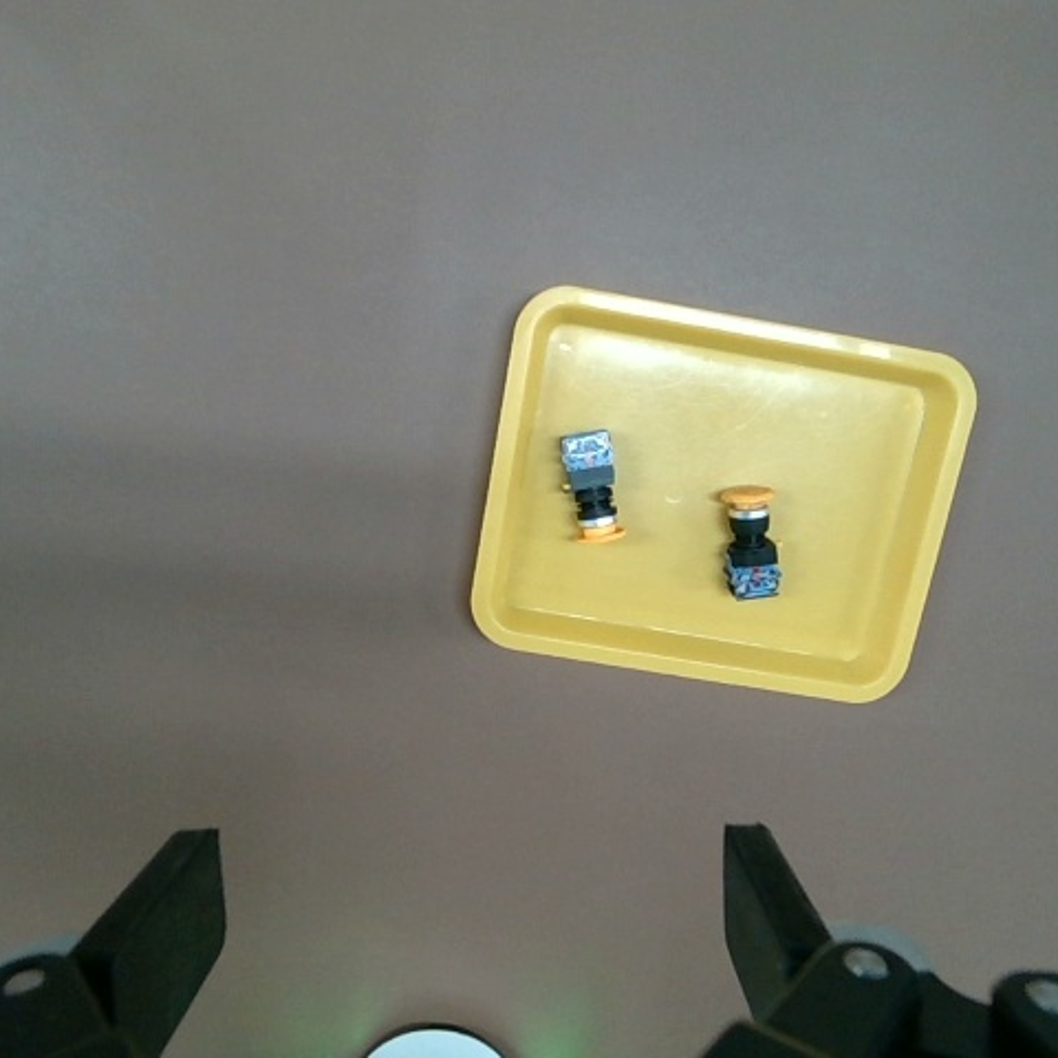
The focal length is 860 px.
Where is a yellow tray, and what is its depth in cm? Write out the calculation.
Location: (713, 402)
Endpoints: (494, 459), (939, 538)
Span in pixels = sqrt((939 - 494)**2 + (538 - 459)**2) = 452 px
Physical span ~ 33.0 cm
Distance from the camera = focal length * physical span / span in pixels = 860 * 33.0 / 452 = 62.8 cm
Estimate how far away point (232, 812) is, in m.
0.685
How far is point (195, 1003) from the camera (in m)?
0.718
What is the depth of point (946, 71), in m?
0.584
